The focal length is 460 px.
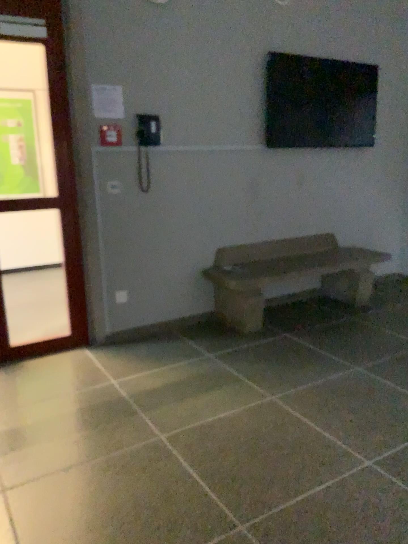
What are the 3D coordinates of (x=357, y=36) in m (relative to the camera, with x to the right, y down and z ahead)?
(1.40, -2.08, 4.16)

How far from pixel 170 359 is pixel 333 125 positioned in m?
2.55

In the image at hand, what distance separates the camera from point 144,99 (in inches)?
129

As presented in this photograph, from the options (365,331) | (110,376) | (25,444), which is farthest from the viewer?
(365,331)

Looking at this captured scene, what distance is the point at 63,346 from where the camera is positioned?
332 cm

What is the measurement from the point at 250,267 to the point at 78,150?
61.7 inches

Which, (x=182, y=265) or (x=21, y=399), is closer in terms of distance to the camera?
(x=21, y=399)

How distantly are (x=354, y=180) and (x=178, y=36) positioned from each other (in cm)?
218

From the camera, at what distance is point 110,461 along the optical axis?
6.77 feet

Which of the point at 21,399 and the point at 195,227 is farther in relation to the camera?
the point at 195,227

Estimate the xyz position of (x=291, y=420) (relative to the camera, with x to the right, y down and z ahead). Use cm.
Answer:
(45, 79, 235)

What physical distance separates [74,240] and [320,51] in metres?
2.66

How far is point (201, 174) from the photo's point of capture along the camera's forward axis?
3619 millimetres

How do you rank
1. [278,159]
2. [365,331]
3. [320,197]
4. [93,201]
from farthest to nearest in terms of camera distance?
[320,197] → [278,159] → [365,331] → [93,201]

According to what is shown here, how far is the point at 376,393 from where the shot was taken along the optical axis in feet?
8.57

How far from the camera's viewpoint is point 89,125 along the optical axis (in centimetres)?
312

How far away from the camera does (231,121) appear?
12.0 ft

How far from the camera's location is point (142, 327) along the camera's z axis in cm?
359

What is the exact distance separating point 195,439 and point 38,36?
101 inches

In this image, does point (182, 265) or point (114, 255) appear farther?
point (182, 265)

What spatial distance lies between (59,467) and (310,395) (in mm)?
1379

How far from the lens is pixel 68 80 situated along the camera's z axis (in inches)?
119

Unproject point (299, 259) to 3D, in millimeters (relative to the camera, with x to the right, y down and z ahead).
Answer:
(830, -58, 3941)
